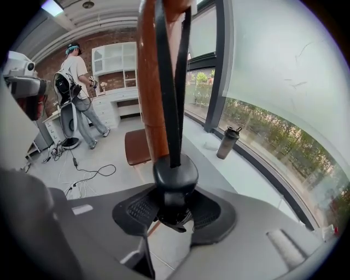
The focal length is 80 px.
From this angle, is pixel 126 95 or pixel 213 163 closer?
pixel 213 163

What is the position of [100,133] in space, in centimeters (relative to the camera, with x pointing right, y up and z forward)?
(-162.9, 19.7, 145.2)

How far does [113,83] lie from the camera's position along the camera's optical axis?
1.542 metres

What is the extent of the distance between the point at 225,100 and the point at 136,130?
864mm

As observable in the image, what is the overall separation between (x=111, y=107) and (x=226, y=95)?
1.977 m

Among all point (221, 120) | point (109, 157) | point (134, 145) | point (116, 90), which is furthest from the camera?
point (116, 90)

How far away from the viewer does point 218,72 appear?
0.491m

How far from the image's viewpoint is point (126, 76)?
1543 mm

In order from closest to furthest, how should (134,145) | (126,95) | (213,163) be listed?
(213,163) → (134,145) → (126,95)

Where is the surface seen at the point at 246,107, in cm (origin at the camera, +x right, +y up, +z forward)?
(55.2, 27.1, 49.0)

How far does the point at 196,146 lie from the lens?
62.4 cm

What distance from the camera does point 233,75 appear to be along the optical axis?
47.6 centimetres

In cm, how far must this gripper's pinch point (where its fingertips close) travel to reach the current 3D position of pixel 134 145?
51.6

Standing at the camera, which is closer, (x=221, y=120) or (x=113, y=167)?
(x=221, y=120)

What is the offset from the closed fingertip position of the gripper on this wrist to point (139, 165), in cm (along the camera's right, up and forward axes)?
(-19.9, -8.5, 35.1)

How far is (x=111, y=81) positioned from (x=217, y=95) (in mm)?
2444

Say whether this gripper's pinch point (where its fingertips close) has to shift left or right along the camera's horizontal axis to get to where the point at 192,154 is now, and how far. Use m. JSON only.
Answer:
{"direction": "right", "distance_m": 0.159}

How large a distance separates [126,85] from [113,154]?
1.750 metres

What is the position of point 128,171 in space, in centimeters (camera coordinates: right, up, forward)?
(-53.9, -32.9, 86.2)

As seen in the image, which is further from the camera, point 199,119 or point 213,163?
point 199,119

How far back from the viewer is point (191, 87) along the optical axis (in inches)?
40.29

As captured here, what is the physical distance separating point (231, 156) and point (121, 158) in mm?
1228

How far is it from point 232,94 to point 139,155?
0.848 m

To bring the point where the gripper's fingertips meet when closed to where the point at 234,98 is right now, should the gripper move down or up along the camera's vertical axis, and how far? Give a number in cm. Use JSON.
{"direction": "up", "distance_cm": 41.1}

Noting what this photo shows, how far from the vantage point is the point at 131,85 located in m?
1.717

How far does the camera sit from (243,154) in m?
0.523

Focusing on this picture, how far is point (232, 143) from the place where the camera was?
43.3cm
